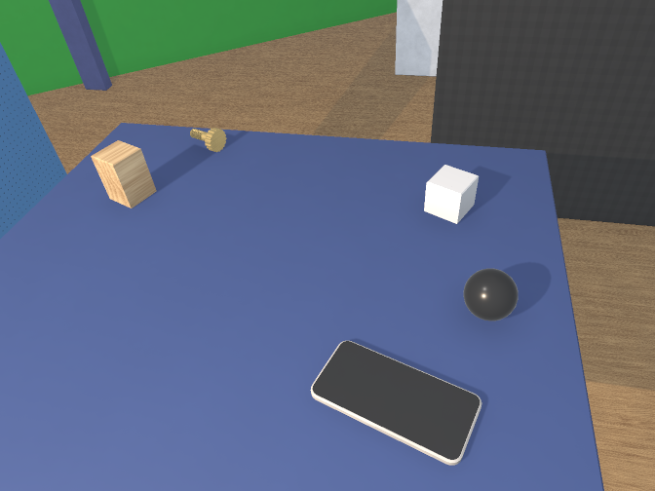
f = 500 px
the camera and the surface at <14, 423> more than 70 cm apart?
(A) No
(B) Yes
A
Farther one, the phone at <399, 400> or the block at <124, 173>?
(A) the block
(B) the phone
A
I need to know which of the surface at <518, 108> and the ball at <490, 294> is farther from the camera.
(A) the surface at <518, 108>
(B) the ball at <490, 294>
A
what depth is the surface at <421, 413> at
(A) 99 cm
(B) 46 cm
B
